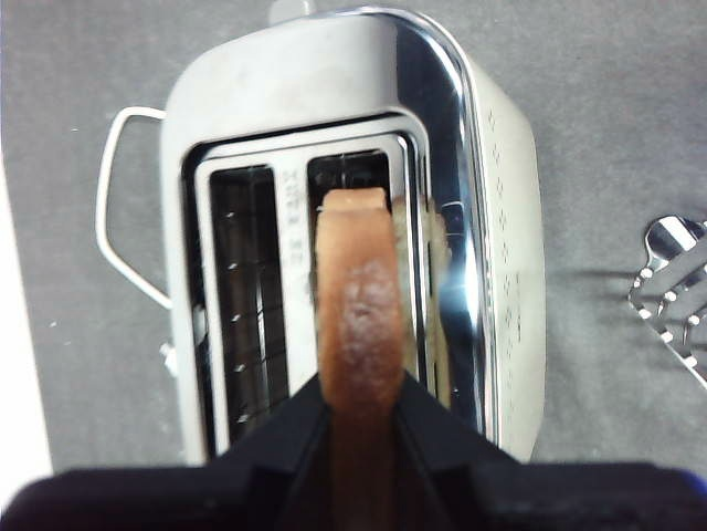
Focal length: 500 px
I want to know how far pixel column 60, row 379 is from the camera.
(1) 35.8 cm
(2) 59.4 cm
2
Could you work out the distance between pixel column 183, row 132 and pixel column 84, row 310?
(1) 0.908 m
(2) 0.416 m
2
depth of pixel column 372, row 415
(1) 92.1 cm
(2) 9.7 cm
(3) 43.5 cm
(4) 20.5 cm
2
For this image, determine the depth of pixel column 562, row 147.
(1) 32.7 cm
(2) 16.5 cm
1
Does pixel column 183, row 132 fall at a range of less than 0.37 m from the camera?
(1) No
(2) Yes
2
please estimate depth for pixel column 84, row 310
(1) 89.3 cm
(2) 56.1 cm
2
